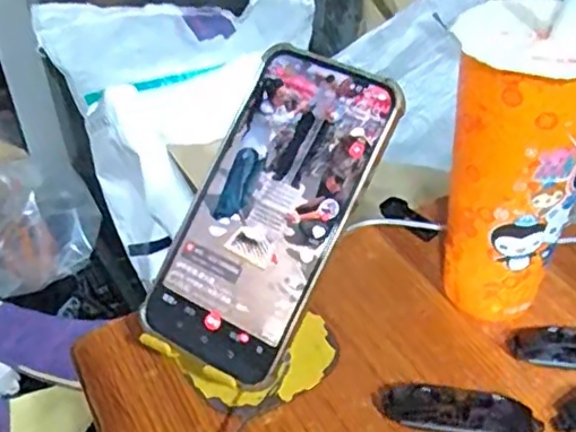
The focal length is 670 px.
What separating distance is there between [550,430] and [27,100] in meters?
1.035

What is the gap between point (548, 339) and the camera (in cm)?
39.5

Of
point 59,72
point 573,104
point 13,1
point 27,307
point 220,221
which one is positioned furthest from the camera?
point 13,1

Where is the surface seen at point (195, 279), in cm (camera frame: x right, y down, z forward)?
(-4.8, 3.3, 34.8)

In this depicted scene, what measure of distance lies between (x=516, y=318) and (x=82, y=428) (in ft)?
1.681

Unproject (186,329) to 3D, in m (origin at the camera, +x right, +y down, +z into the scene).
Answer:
(-0.053, 0.059, 0.344)

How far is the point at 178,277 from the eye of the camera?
13.85 inches

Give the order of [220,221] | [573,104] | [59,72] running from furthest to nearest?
[59,72] > [220,221] > [573,104]

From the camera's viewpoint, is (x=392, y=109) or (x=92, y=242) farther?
(x=92, y=242)

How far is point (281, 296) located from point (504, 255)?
0.137m

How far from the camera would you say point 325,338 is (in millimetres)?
413

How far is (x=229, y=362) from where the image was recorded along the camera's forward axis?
0.333 m

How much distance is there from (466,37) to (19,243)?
780 mm

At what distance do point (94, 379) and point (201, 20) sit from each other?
30.03 inches

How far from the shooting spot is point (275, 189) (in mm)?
345

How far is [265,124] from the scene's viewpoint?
354 millimetres

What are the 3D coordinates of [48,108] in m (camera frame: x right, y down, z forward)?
(-0.416, -0.187, 1.151)

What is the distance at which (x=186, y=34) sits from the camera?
1.006 m

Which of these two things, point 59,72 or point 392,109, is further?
point 59,72

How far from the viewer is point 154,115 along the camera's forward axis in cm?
88.3

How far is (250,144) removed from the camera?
35.4cm

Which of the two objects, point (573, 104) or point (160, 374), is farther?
point (160, 374)

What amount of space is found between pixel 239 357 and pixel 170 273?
59 millimetres
